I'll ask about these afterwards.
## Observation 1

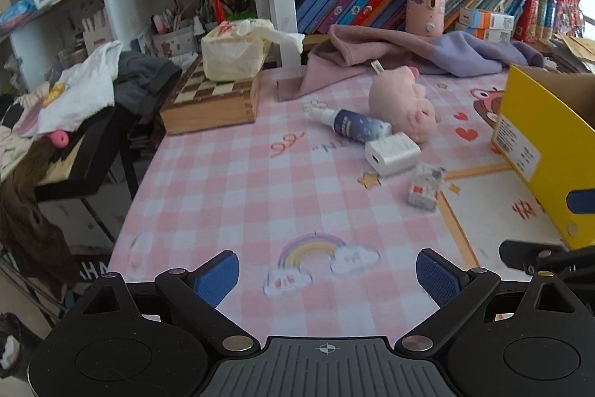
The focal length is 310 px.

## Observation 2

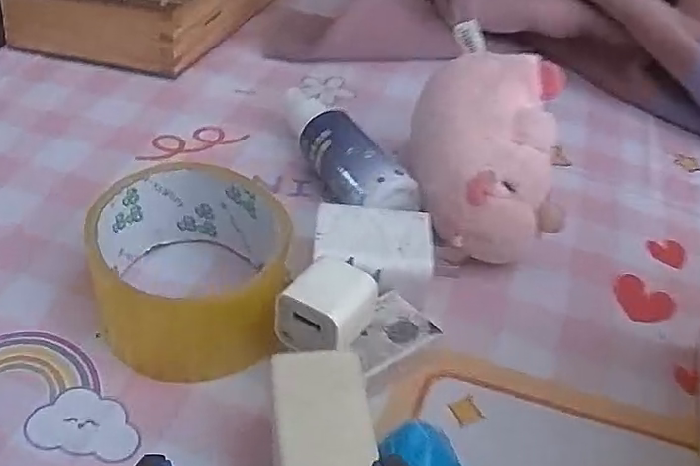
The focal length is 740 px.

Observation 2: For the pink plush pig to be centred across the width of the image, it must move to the left.
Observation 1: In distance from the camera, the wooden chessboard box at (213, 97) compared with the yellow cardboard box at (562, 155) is farther.
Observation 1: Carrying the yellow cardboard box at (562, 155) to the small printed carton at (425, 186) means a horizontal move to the left in the frame.
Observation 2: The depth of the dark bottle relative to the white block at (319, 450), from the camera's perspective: farther.
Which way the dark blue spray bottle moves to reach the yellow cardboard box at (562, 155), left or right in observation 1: right.
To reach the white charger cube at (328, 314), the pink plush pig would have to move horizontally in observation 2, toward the left.
